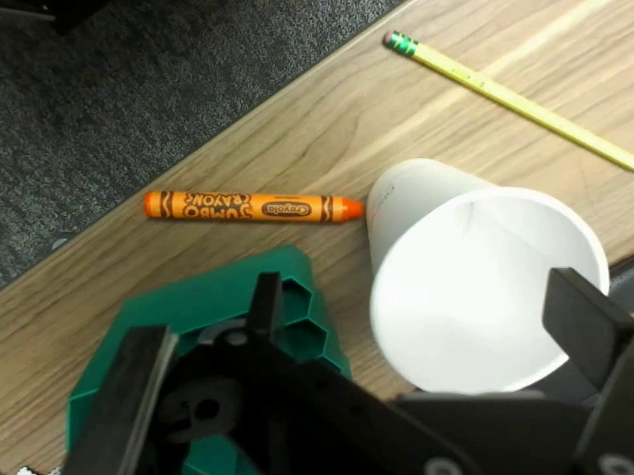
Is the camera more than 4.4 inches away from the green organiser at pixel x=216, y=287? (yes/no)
yes
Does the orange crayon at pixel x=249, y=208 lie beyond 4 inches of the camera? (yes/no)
yes
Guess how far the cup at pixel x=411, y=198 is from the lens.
roughly 8.1 inches
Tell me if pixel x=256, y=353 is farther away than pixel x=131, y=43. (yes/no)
no
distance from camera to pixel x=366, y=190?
roughly 11.5 inches
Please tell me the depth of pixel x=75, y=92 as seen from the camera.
roughly 38.4 inches
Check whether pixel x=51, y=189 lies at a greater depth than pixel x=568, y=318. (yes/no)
yes
